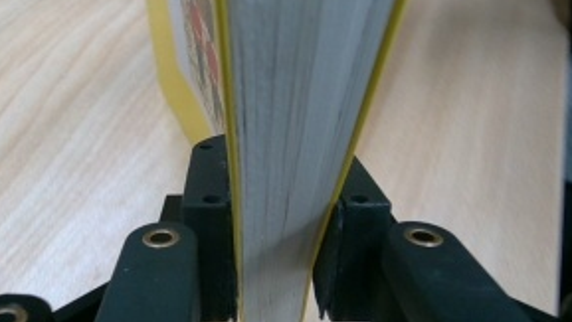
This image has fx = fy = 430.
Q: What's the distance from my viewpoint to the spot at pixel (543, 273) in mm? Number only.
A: 168
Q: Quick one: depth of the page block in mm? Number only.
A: 63
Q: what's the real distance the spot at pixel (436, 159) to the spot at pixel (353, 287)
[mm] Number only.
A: 130
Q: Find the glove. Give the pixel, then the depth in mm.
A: no glove in this image
